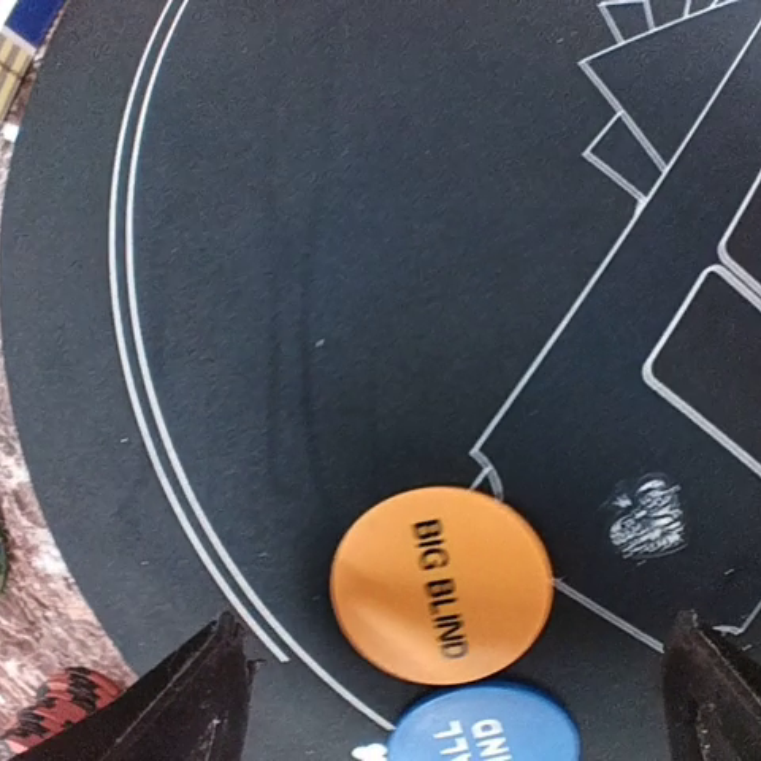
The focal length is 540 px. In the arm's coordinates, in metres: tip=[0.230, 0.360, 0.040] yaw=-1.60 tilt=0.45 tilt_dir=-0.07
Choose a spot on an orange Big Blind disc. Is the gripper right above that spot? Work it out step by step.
Orange Big Blind disc: pixel (443, 579)
Going straight down, the gripper lands at: (455, 615)
Error right in the picture: about -0.002 m
Error up in the picture: about 0.009 m
Picture right, in the arm's axes = (cos(yaw), sin(yaw)) = (cos(-1.60), sin(-1.60)) = (-0.029, -1.000)
Picture up, in the arm's axes = (-sin(yaw), cos(yaw)) = (1.000, -0.029)
Move = error right * picture right + error up * picture up = -0.002 * (-0.029, -1.000) + 0.009 * (1.000, -0.029) = (0.009, 0.002) m
New position = tip + move = (0.230, 0.360) + (0.009, 0.002) = (0.239, 0.362) m
Distance to move = sqrt(0.009^2 + 0.002^2) = 0.009 m
Lined up (within 0.02 m)? 0.009 < 0.02, so yes
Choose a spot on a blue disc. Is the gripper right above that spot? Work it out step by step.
Blue disc: pixel (489, 722)
Going straight down, the gripper lands at: (455, 615)
Error right in the picture: about 0.008 m
Error up in the picture: about -0.032 m
Picture right, in the arm's axes = (cos(yaw), sin(yaw)) = (cos(-1.60), sin(-1.60)) = (-0.029, -1.000)
Picture up, in the arm's axes = (-sin(yaw), cos(yaw)) = (1.000, -0.029)
Move = error right * picture right + error up * picture up = 0.008 * (-0.029, -1.000) + (-0.032) * (1.000, -0.029) = (-0.032, -0.007) m
New position = tip + move = (0.230, 0.360) + (-0.032, -0.007) = (0.198, 0.353) m
Distance to move = sqrt((-0.032)^2 + (-0.007)^2) = 0.033 m
Lined up (within 0.02 m)? 0.033 >= 0.02, so no
